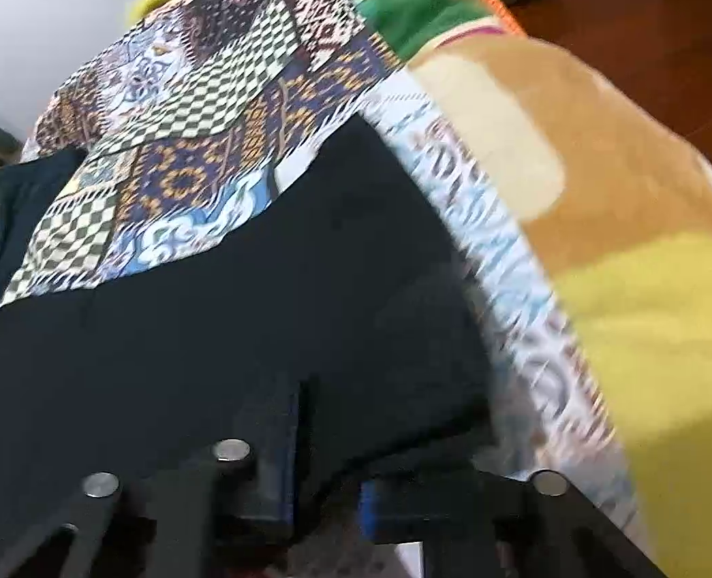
(1) So how far away from us is the spot at pixel x=276, y=180 in this picture?
(A) 463 mm
(B) 125 mm
(C) 240 mm
(D) 893 mm
Solution: C
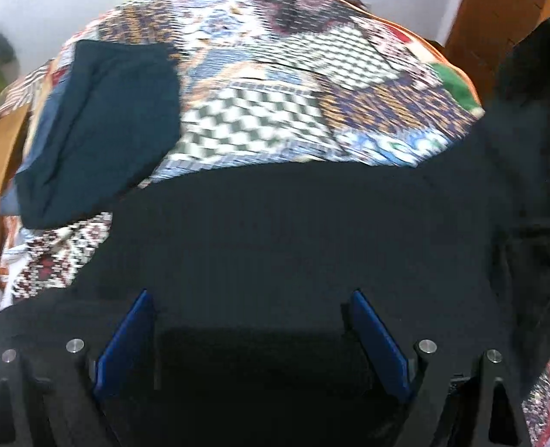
(2) So how far away from us is the spot at pixel x=181, y=279 in this picture?
(A) 197 mm
(B) 139 mm
(C) 397 mm
(D) 280 mm
Solution: B
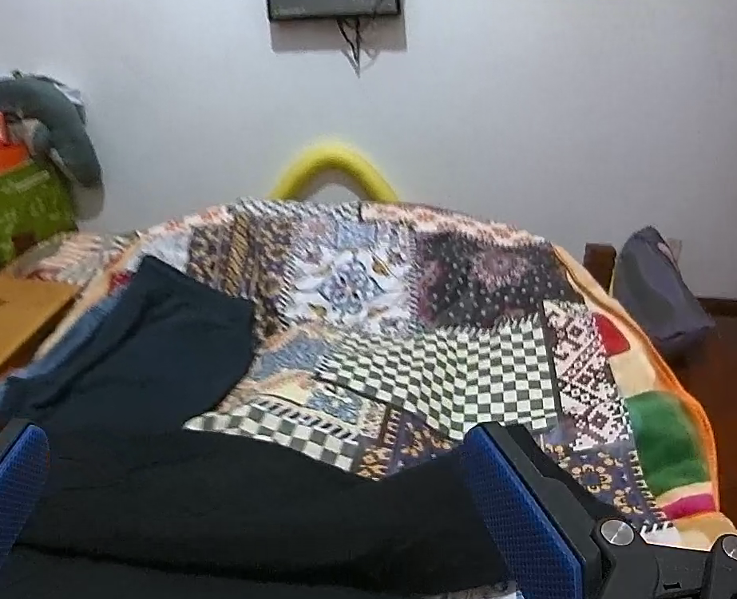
(3) So how far away from us is the spot at pixel x=34, y=256 in this picture?
(A) 982 mm
(B) 651 mm
(C) 432 mm
Solution: A
